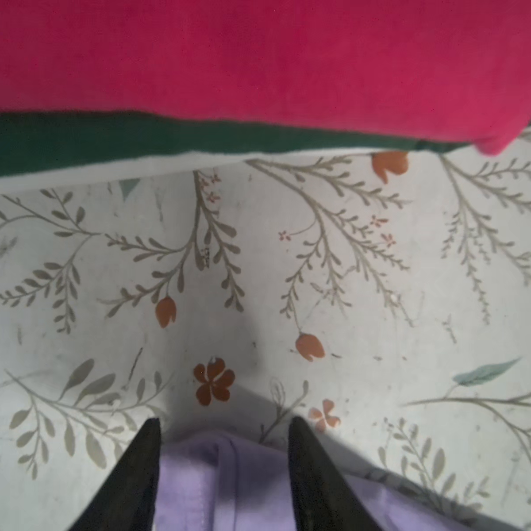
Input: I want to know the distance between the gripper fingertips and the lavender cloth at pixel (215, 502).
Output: 3.0 centimetres
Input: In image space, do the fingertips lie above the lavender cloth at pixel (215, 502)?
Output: yes
